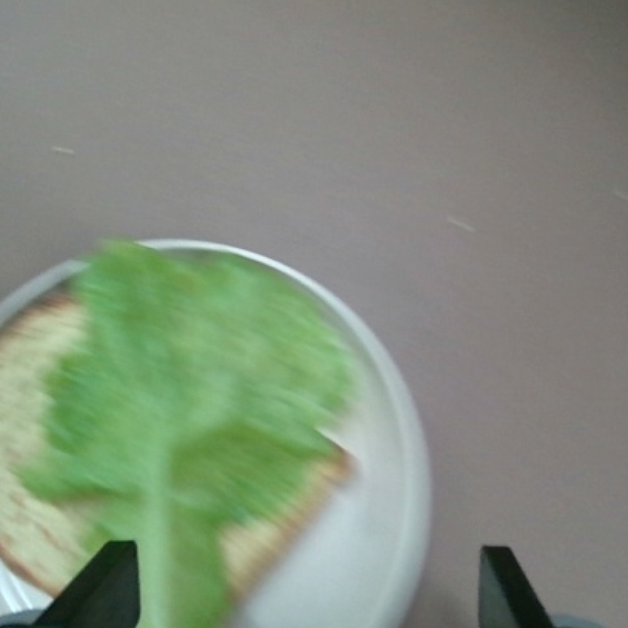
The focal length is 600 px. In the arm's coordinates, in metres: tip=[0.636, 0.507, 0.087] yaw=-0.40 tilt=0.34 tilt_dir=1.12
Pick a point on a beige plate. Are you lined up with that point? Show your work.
Beige plate: pixel (365, 571)
Spot straight below the gripper: (322, 531)
Gap right in the image ≈ 0.018 m
Gap up in the image ≈ -0.014 m
Image right, in the arm's axes = (cos(yaw), sin(yaw)) = (cos(-0.40), sin(-0.40)) = (0.921, -0.389)
Image up, in the arm's axes = (-sin(yaw), cos(yaw)) = (0.389, 0.921)
Move = gap right * image right + gap up * image up = 0.018 * (0.921, -0.389) + (-0.014) * (0.389, 0.921) = (0.011, -0.020) m
Target = tip + move = (0.636, 0.507) + (0.011, -0.020) = (0.647, 0.487) m
Distance to move = sqrt(0.011^2 + (-0.020)^2) = 0.023 m
Lined up (within 0.02 m)? 0.023 >= 0.02, so no
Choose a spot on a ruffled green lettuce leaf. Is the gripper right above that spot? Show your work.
Ruffled green lettuce leaf: pixel (203, 388)
Spot straight below the gripper: (322, 531)
Gap right in the image ≈ -0.043 m
Gap up in the image ≈ 0.056 m
Image right, in the arm's axes = (cos(yaw), sin(yaw)) = (cos(-0.40), sin(-0.40)) = (0.921, -0.389)
Image up, in the arm's axes = (-sin(yaw), cos(yaw)) = (0.389, 0.921)
Move = gap right * image right + gap up * image up = -0.043 * (0.921, -0.389) + 0.056 * (0.389, 0.921) = (-0.018, 0.068) m
Target = tip + move = (0.636, 0.507) + (-0.018, 0.068) = (0.618, 0.575) m
Distance to move = sqrt((-0.018)^2 + 0.068^2) = 0.070 m
Lined up (within 0.02 m)? 0.070 >= 0.02, so no
